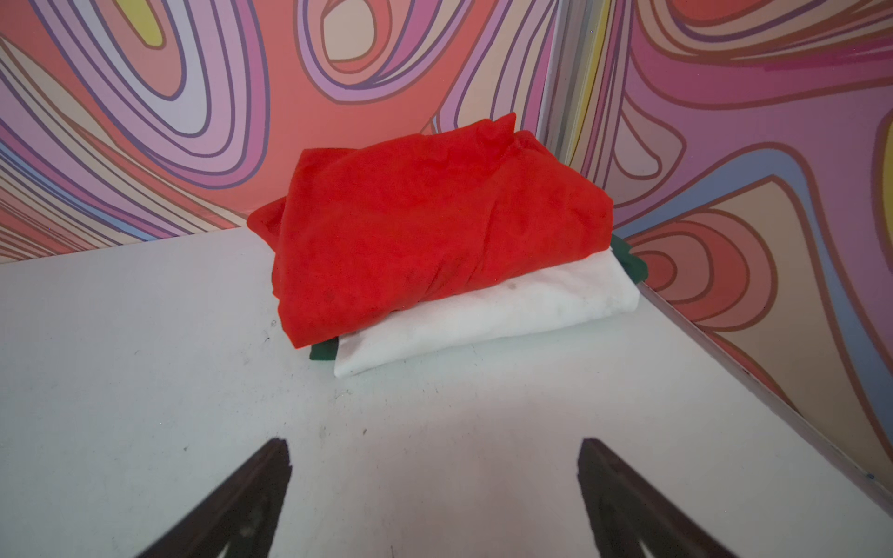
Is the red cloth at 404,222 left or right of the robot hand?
Left, no doubt.
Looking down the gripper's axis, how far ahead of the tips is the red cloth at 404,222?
Close to 15.3 cm.
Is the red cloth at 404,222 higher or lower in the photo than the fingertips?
In the photo, the red cloth at 404,222 appears higher than the fingertips.
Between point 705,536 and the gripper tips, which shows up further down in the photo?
Point 705,536 is further down in the photo.
